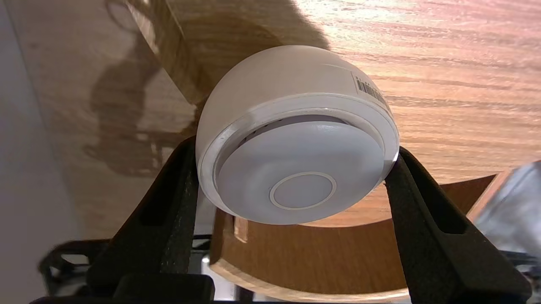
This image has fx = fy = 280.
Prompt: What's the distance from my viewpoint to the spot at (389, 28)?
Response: around 16.4 cm

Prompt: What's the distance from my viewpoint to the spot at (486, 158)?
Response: around 21.9 cm

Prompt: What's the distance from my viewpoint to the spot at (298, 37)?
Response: around 16.3 cm

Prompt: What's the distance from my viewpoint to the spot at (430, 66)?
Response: around 17.7 cm

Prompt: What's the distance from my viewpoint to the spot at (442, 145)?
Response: around 21.3 cm

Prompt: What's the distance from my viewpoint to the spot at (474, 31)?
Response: around 16.5 cm

